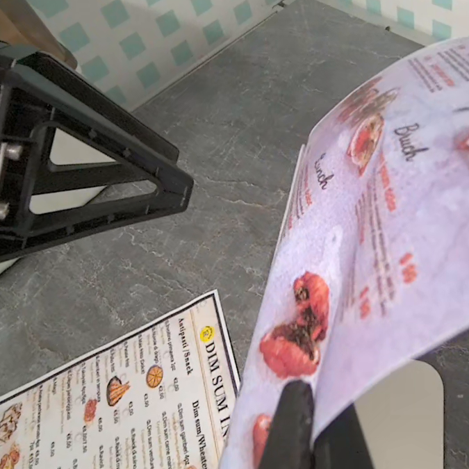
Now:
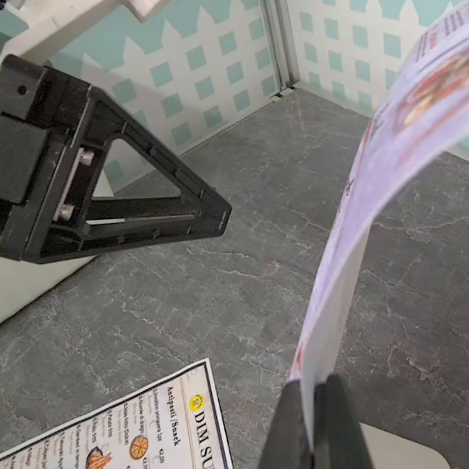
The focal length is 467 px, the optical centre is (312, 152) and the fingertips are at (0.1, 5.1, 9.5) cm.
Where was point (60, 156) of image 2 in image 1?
out of view
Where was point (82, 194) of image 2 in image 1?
[18, 188]
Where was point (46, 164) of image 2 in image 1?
out of view
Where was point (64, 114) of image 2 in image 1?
out of view
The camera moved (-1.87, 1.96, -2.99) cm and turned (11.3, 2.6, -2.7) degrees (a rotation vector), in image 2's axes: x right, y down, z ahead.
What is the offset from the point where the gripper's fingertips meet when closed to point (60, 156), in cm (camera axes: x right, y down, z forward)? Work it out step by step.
Match in image 1: out of view, so can't triangulate
Estimated depth ≈ 17.2 cm
Right of the camera = (x − centre x) × depth / focal length = (60 − 312) × 17.2 / 467 = -9.3 cm
Down from the camera = (y − centre y) × depth / focal length = (156 − 152) × 17.2 / 467 = 0.1 cm
From the fingertips = (right, down, depth) − fingertips = (-9.3, 0.1, 17.2) − (0.1, 5.1, 9.5) = (-9.4, -5.0, 7.7) cm
If I closed now, would that point be between the fingertips? no
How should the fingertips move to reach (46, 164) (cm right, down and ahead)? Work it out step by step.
Match in image 1: out of view, so can't triangulate
Estimated depth ≈ 17.1 cm
Right of the camera = (x − centre x) × depth / focal length = (46 − 312) × 17.1 / 467 = -9.7 cm
Down from the camera = (y − centre y) × depth / focal length = (164 − 152) × 17.1 / 467 = 0.4 cm
From the fingertips = (right, down, depth) − fingertips = (-9.7, 0.4, 17.1) − (0.1, 5.1, 9.5) = (-9.8, -4.7, 7.6) cm
If I closed now, would that point be between the fingertips? no
